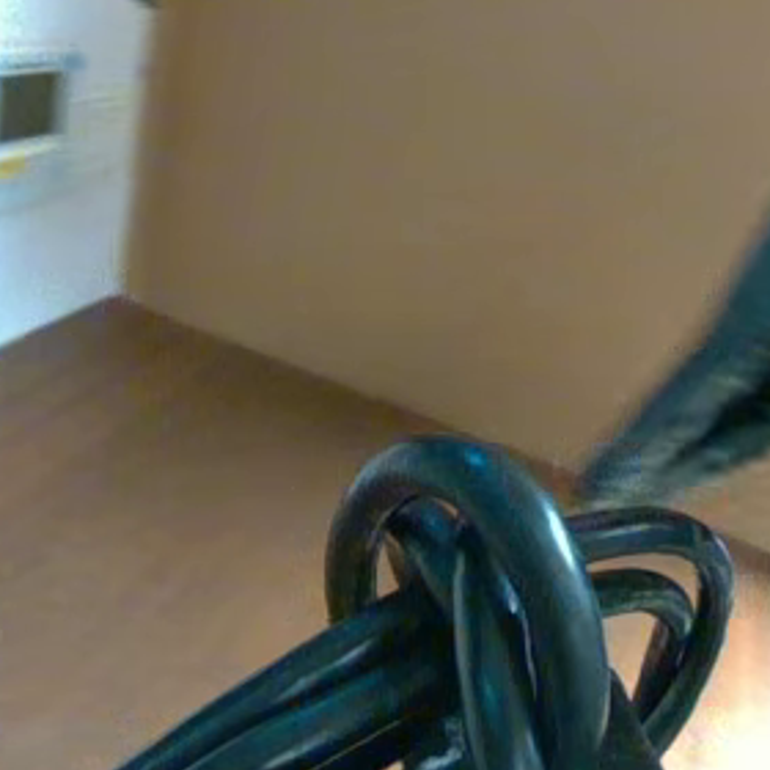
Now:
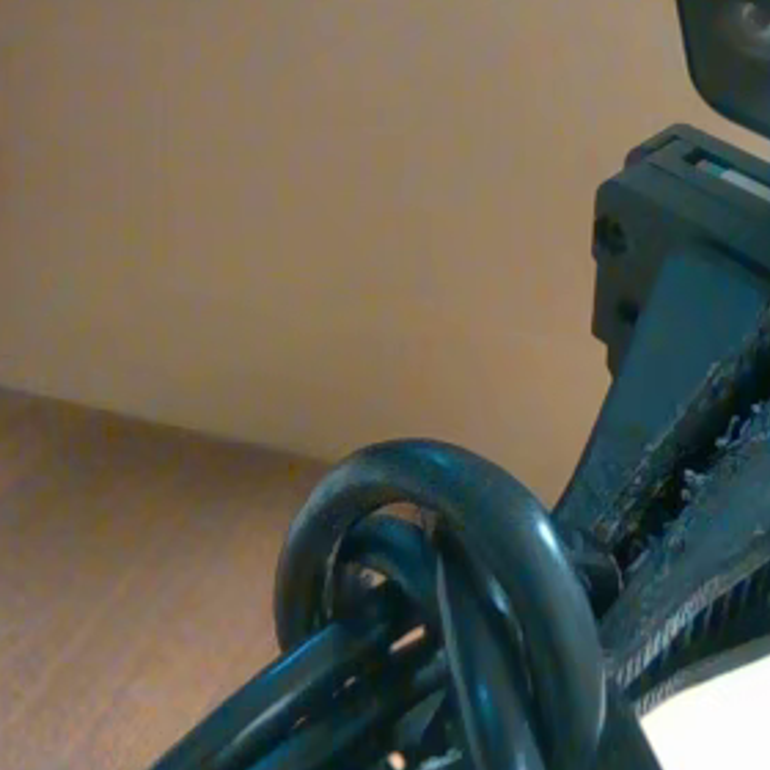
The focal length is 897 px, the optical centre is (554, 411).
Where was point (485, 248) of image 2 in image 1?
[630, 238]
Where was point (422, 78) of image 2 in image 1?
[594, 63]
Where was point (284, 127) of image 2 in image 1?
[454, 97]
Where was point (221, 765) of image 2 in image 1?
on the gripper
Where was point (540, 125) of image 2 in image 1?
[704, 122]
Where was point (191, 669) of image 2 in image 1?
[306, 600]
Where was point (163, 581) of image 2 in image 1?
[286, 514]
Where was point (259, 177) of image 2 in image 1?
[423, 142]
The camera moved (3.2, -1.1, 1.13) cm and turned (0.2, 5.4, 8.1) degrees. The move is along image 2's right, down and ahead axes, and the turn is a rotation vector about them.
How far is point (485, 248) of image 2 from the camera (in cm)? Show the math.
Match in image 1: (630, 238)
Lens distortion: small
Without the rotation = (630, 238) rotated by (-0.2, -5.4, -8.1) degrees = (521, 239)
Shift in x = 521 - 485 = 36 px
Pixels from centre = 521 - 554 = -33 px
Depth = (focal length × move right - pixels from centre × move ahead) / shift = (897 × 3.2 - (-33) × 1.13) / 36 = (2870.4 - (-37.29)) / 36 = 2907.69 / 36 = 80.8 cm
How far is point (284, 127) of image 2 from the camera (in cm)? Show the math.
Match in image 1: (454, 97)
Lens distortion: small
Without the rotation = (454, 97) rotated by (-0.2, -5.4, -8.1) degrees = (324, 119)
Shift in x = 324 - 284 = 40 px
Pixels from centre = 324 - 554 = -230 px
Depth = (focal length × move right - pixels from centre × move ahead) / shift = (897 × 3.2 - (-230) × 1.13) / 40 = (2870.4 - (-259.9)) / 40 = 3130.3 / 40 = 78.3 cm
